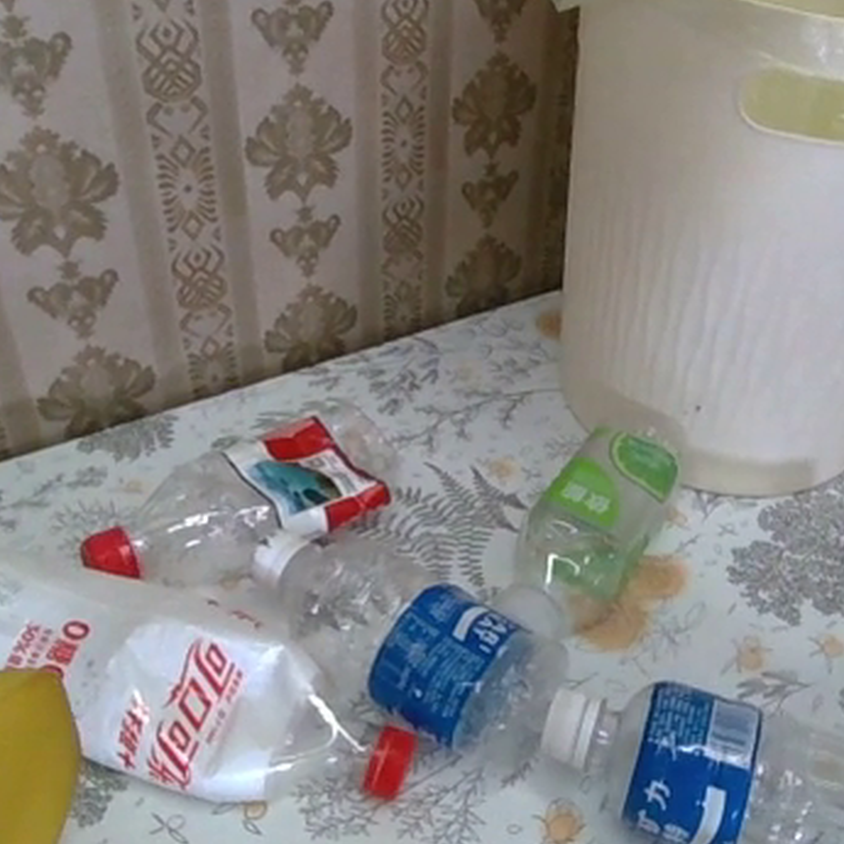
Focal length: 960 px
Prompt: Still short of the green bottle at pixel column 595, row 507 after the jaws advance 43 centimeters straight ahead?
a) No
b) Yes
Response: a

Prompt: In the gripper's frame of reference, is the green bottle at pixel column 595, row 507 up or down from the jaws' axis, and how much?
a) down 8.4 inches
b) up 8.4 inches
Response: a

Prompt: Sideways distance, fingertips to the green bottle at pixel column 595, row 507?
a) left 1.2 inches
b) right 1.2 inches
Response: b

